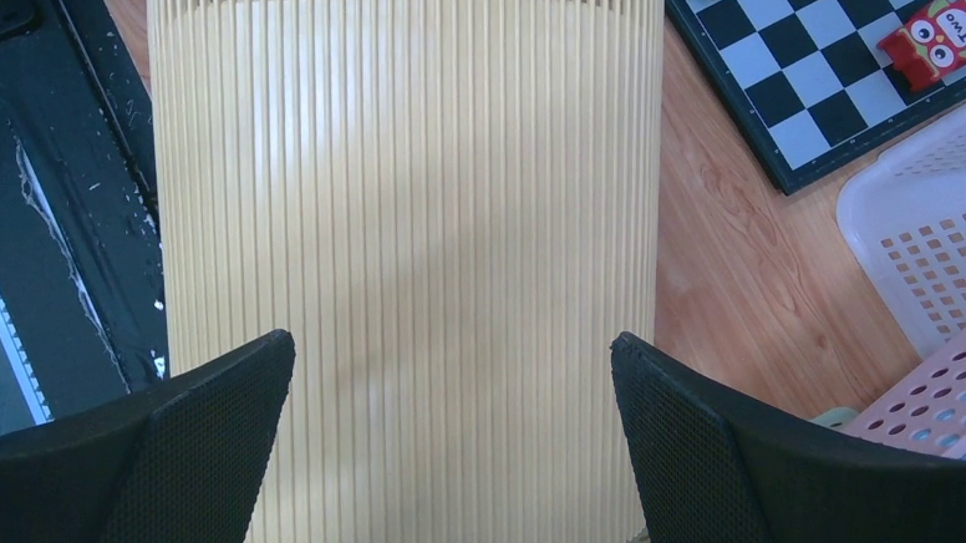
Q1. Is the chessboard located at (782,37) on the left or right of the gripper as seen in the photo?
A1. Right

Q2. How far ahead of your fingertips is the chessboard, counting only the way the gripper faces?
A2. Approx. 32.7 cm

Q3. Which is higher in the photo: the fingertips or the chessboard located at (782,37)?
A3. The chessboard located at (782,37)

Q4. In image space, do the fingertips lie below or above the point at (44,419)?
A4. Above

